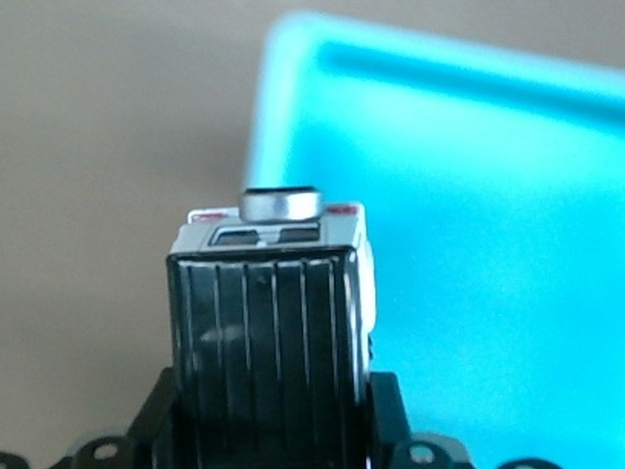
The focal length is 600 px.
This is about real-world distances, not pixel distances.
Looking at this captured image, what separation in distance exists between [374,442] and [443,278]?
21.0 cm

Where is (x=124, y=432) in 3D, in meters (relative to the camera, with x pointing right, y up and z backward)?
(-0.040, -0.042, -0.131)

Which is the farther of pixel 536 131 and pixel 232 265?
pixel 536 131

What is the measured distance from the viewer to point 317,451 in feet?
0.46

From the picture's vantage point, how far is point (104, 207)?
0.33 metres

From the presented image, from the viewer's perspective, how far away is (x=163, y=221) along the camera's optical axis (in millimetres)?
333

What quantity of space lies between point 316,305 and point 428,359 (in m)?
0.23

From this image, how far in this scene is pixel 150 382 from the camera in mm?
360

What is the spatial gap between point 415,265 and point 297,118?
103mm

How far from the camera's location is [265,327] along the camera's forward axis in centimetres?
13.7

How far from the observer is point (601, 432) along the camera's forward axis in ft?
1.15

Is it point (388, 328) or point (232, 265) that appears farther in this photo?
point (388, 328)

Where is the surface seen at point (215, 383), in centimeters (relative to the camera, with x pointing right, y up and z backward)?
(-2.2, -3.4, -13.9)

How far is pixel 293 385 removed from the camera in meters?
0.14

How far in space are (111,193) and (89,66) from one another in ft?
0.23

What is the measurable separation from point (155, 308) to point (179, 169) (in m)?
0.08

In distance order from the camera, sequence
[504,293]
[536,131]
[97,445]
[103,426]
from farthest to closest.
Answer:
[103,426] > [504,293] > [536,131] > [97,445]

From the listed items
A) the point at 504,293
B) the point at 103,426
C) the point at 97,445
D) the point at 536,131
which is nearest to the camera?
the point at 97,445

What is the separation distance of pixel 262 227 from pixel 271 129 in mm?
172

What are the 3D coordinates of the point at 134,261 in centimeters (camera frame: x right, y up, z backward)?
(-10.1, -1.5, -34.0)

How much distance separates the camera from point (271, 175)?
12.42 inches

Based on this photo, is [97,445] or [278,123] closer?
[97,445]

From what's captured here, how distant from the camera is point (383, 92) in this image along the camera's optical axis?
0.31 m
